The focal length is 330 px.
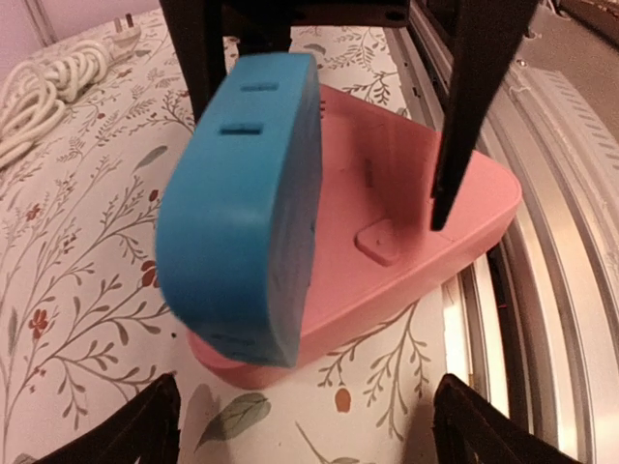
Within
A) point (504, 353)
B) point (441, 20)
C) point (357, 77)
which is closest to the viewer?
point (504, 353)

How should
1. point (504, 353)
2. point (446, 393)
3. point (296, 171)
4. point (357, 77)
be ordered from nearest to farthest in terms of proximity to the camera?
point (296, 171) → point (446, 393) → point (504, 353) → point (357, 77)

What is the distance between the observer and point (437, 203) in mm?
82

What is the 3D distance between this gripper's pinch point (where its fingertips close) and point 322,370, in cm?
1.6

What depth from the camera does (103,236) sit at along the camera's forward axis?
150 millimetres

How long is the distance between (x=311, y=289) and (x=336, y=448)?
0.06 metres

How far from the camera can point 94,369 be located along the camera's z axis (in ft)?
0.36

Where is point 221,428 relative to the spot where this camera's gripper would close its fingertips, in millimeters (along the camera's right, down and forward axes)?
(-30, 17, 4)

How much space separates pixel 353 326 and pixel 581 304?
0.354 ft

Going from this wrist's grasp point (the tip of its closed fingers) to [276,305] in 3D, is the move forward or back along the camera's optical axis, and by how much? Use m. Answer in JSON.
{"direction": "back", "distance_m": 0.047}

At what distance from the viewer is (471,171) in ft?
0.38

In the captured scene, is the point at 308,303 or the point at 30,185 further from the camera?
the point at 30,185

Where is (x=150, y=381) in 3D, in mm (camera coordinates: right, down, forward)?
(-59, 59, 107)

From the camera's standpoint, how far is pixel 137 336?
11.8 cm

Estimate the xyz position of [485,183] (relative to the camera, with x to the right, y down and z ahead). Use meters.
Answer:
(0.068, -0.017, 0.112)

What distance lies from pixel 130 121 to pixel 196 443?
216 millimetres

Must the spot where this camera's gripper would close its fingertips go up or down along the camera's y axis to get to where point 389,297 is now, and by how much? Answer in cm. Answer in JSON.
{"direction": "up", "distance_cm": 3.1}

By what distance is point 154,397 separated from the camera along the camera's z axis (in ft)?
0.25

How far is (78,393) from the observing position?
0.10 meters

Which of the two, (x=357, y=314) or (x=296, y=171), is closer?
(x=296, y=171)

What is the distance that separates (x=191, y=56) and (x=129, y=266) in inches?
3.97

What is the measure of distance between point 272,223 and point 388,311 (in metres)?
0.08

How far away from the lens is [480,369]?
10.3cm

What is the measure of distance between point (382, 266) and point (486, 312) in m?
0.06

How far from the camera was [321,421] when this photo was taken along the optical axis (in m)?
0.10

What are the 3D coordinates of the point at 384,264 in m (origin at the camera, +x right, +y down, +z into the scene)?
(0.023, 0.011, 0.097)

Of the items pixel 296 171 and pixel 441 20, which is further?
pixel 441 20
